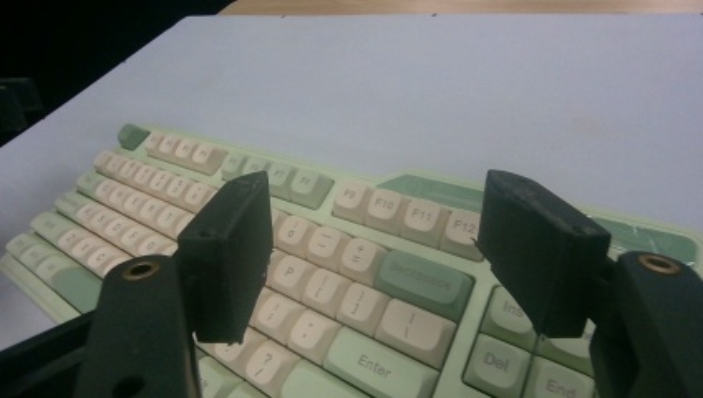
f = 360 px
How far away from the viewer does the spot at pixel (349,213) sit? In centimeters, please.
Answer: about 17.5 centimetres
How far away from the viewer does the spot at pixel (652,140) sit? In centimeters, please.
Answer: about 19.8 centimetres
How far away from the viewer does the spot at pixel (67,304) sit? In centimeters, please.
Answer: about 20.0 centimetres
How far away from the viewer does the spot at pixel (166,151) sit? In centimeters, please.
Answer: about 24.8 centimetres
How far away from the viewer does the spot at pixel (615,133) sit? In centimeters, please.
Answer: about 20.7 centimetres
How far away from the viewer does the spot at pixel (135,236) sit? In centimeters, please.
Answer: about 21.1 centimetres
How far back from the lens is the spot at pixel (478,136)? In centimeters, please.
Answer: about 23.4 centimetres
